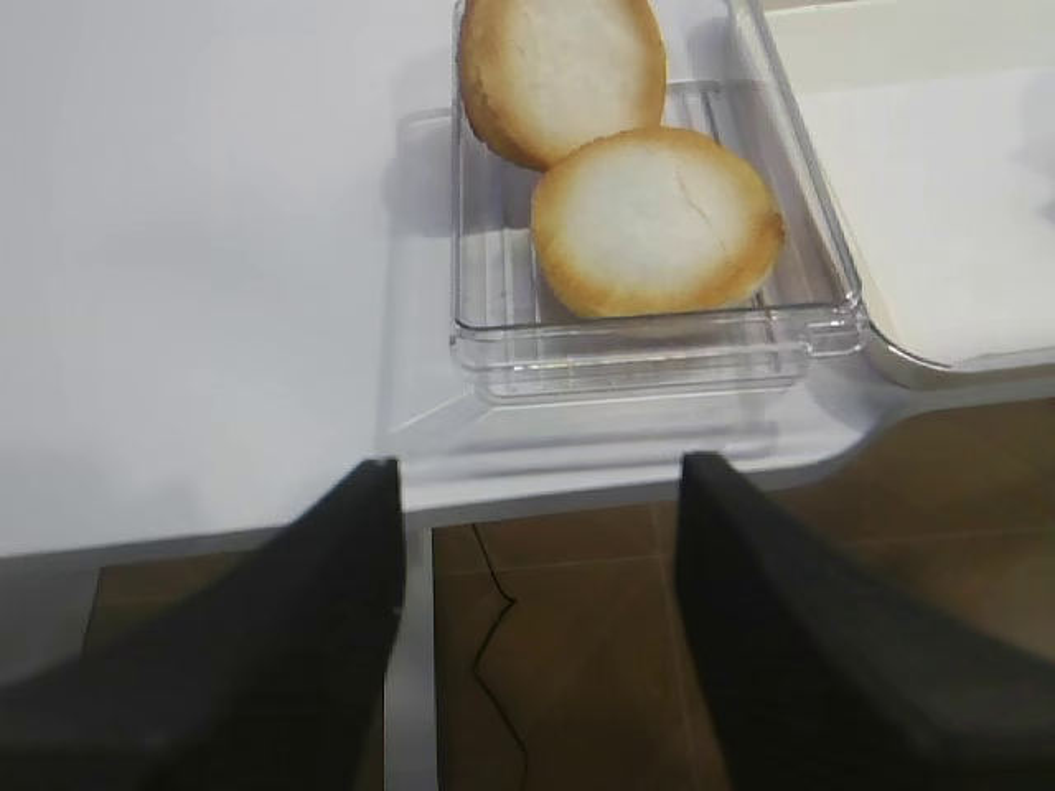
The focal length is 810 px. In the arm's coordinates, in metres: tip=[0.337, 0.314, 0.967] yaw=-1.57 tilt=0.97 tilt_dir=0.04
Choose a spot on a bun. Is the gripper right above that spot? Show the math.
Bun: pixel (653, 221)
Spot straight below the gripper: (560, 724)
Offset right in the image ≈ 0.041 m
Offset up in the image ≈ 0.169 m
Image right, in the arm's axes = (cos(yaw), sin(yaw)) = (cos(-1.57), sin(-1.57)) = (0.001, -1.000)
Image up, in the arm's axes = (-sin(yaw), cos(yaw)) = (1.000, 0.001)
Move = offset right × image right + offset up × image up = 0.041 × (0.001, -1.000) + 0.169 × (1.000, 0.001) = (0.169, -0.041) m
Goal = tip + move = (0.337, 0.314) + (0.169, -0.041) = (0.506, 0.273) m
Length of the move = √(0.169² + (-0.041)²) = 0.174 m
Lined up (within 0.02 m)? 0.174 ≥ 0.02, so no
